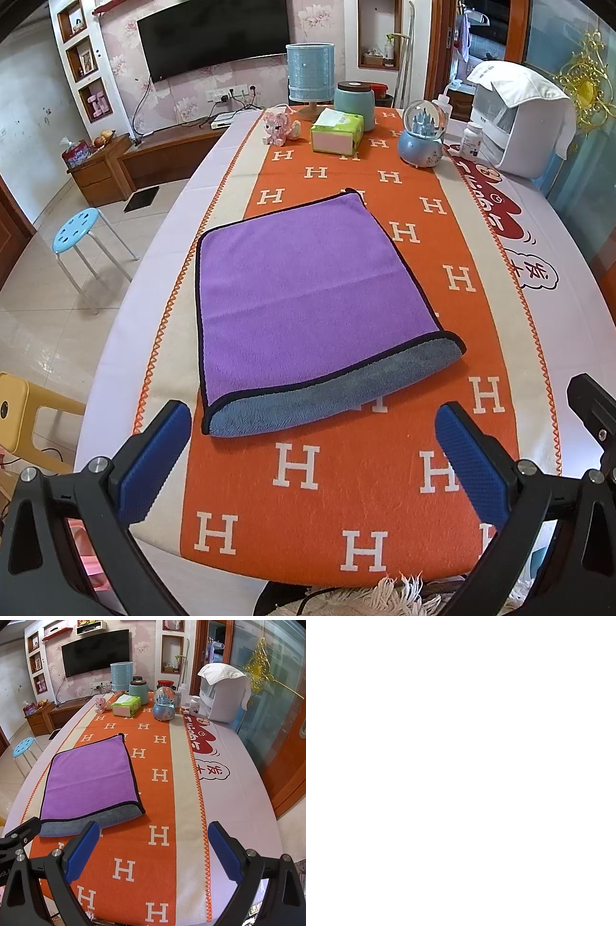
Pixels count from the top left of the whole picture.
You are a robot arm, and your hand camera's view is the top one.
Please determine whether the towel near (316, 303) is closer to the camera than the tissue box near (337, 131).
Yes.
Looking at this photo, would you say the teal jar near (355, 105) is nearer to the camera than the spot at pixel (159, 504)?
No.
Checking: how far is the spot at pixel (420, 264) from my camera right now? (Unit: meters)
0.402
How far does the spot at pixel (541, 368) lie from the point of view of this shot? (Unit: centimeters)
29.5
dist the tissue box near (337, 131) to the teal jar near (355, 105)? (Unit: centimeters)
14.5
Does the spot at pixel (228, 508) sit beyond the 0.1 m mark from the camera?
Yes.
